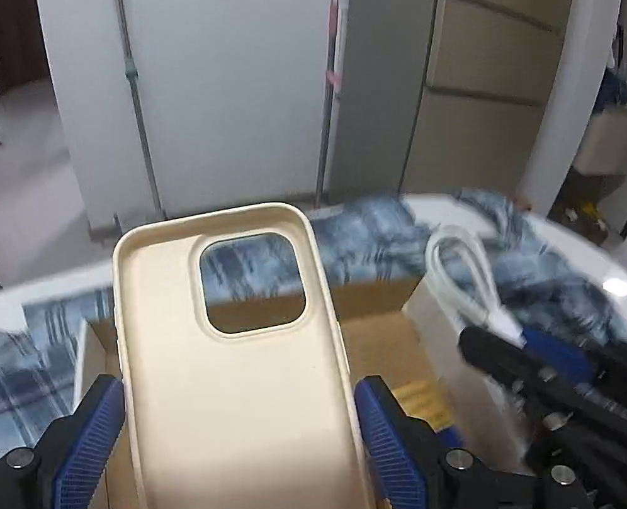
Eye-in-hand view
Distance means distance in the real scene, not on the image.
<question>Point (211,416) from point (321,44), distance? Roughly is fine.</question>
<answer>1297 millimeters</answer>
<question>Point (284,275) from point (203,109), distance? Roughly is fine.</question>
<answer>1028 millimeters</answer>
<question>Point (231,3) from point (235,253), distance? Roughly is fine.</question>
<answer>999 millimeters</answer>
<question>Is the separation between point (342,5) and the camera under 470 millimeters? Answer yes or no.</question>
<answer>no</answer>
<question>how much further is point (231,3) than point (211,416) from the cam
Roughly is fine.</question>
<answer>854 millimeters</answer>
